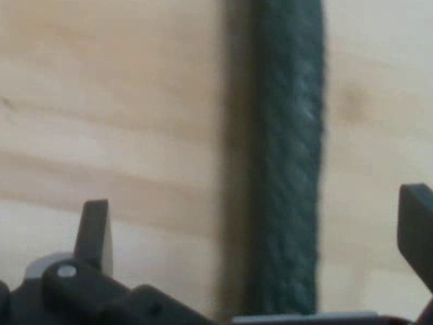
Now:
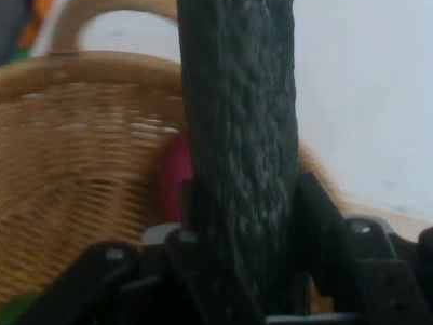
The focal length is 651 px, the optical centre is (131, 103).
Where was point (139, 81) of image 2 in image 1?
out of view
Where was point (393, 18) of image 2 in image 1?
out of view
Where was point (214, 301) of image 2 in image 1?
on the gripper
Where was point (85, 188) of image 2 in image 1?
out of view
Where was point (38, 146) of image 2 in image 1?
out of view
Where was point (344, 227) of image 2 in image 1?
on the gripper
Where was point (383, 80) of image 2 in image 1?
out of view
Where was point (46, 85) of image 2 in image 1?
out of view
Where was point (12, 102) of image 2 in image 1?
out of view
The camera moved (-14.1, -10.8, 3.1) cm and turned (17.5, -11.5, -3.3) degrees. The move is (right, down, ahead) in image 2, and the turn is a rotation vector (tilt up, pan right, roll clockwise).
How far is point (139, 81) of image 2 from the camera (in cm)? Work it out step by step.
Same point in image 1: out of view, so can't triangulate
Depth by eye ≈ 37.2 cm
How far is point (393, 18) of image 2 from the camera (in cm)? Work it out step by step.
Same point in image 1: out of view, so can't triangulate
Depth by eye ≈ 47.3 cm
